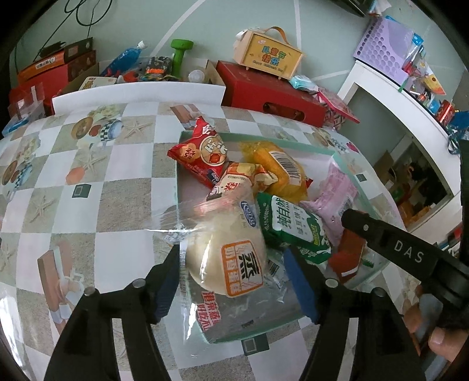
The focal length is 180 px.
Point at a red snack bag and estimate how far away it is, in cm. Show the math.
Pixel: (202, 154)
Edge pixels: (189, 170), (220, 136)
Span in pixels = sqrt((220 - 189)**2 + (170 - 136)**2) = 46 px
Physical span ~ 4.8 cm
Distance = focal length * physical span / span in pixels = 180 * 4.8 / 46 = 18.8 cm
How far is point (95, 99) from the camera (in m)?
0.242
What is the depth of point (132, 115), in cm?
24.1
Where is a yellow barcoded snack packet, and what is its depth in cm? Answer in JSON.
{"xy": [290, 187], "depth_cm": 18.3}
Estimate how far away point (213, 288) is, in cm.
8.9
